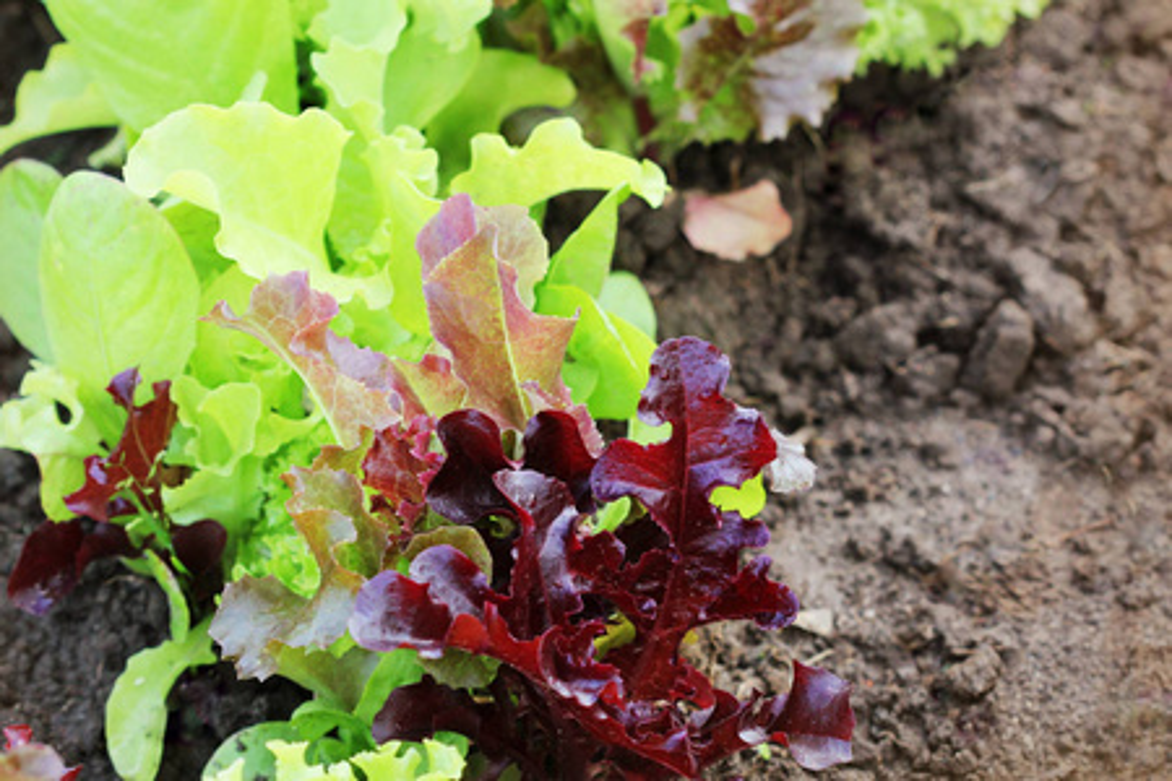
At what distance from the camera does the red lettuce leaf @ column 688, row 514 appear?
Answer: Roughly 0.466 meters from the viewpoint.
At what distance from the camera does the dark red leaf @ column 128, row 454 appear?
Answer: Roughly 0.526 meters from the viewpoint.
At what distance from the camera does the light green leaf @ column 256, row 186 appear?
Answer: Roughly 0.517 meters from the viewpoint.
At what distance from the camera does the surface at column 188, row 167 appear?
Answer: Roughly 0.502 meters from the viewpoint.
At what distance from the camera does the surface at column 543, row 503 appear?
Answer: Roughly 0.460 meters from the viewpoint.
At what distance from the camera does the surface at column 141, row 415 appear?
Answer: Roughly 0.524 meters from the viewpoint.
